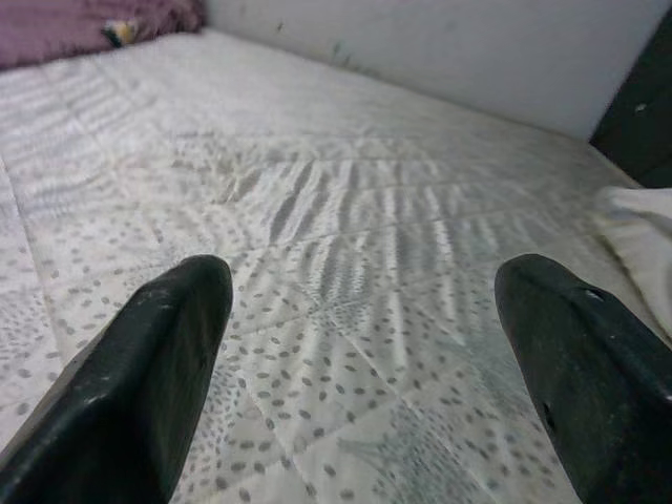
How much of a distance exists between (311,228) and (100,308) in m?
0.24

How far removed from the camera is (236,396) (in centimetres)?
29.0

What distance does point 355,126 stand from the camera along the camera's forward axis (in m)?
0.85

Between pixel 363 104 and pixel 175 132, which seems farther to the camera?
pixel 363 104

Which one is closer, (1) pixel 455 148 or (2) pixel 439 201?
(2) pixel 439 201

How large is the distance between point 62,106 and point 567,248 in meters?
0.76

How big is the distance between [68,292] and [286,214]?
0.788 ft

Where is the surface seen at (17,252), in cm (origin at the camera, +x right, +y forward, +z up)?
(-26.5, 34.8, -0.1)

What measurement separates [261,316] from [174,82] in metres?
0.63

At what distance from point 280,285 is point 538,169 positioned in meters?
0.76

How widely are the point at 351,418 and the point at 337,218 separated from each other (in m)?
0.28

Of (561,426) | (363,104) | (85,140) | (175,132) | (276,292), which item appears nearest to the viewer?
(561,426)

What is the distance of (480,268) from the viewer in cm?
51.5

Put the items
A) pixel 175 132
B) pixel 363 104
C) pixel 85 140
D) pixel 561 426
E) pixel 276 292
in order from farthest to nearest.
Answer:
pixel 363 104 > pixel 175 132 > pixel 85 140 > pixel 276 292 > pixel 561 426

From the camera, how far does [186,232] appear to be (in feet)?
1.40

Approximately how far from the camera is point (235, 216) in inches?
18.63

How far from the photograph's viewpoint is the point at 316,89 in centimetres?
102.0

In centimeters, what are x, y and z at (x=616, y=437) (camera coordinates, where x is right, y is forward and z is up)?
(4.1, 6.3, -2.8)

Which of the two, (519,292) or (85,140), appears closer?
(519,292)

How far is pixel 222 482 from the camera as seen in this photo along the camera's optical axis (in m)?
0.24

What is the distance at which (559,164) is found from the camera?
1017mm

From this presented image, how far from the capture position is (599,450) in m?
0.07

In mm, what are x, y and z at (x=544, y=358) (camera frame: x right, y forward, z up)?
(40, 82, -21)
